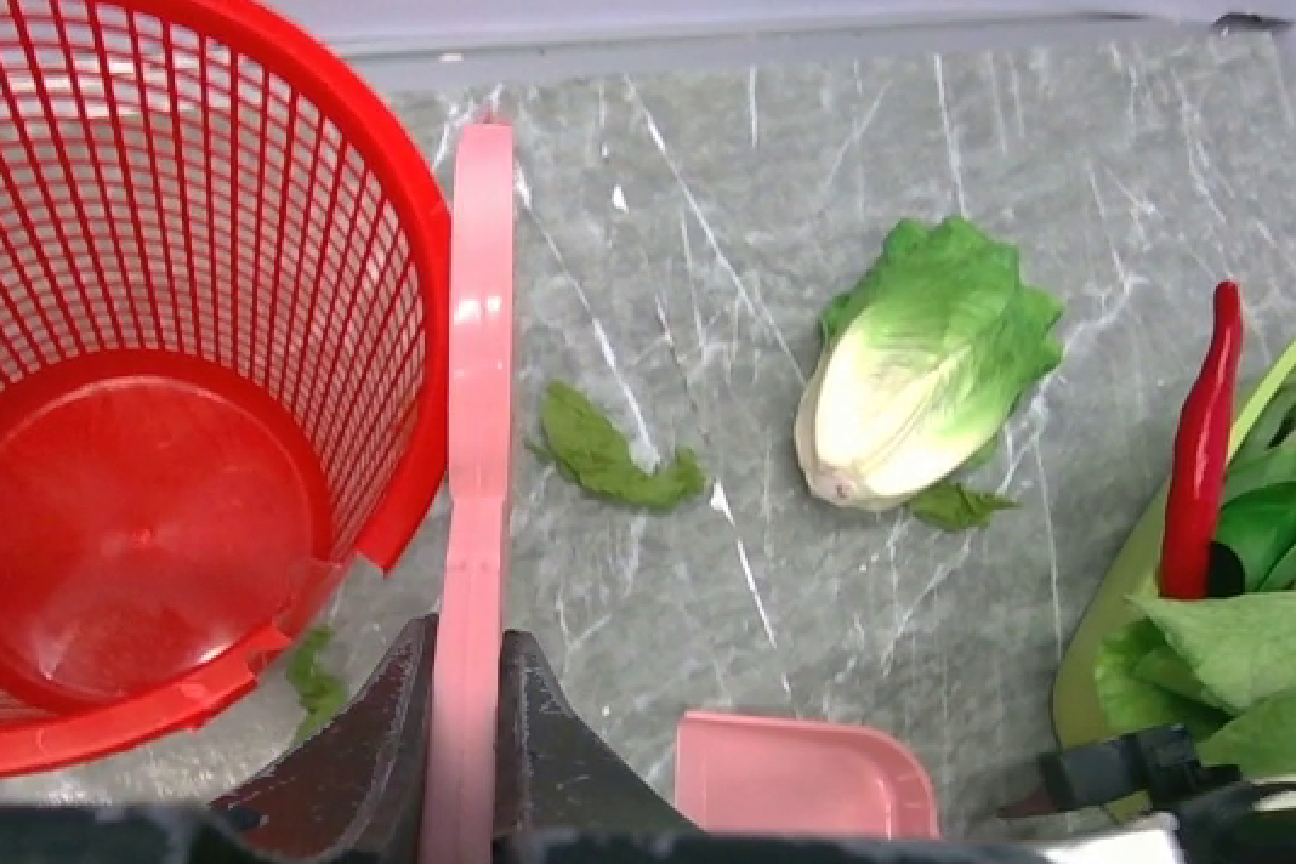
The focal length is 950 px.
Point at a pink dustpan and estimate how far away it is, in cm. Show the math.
Position in the image: (760, 777)
Edge pixels: (676, 769), (933, 791)
Size in pixels = √((933 − 676)² + (791 − 769)²) = 258 px
Actual size ≈ 12.7 cm
Distance = focal length × actual size ÷ size in pixels = 950 × 12.7 ÷ 258 = 46.8 cm
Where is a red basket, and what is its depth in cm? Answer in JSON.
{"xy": [98, 248], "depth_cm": 40.6}
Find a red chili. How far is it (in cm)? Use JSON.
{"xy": [1204, 433], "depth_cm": 44.3}
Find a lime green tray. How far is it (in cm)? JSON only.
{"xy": [1081, 722], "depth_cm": 49.4}
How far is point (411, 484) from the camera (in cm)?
26.0
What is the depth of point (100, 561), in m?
0.444
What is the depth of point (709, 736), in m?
0.484
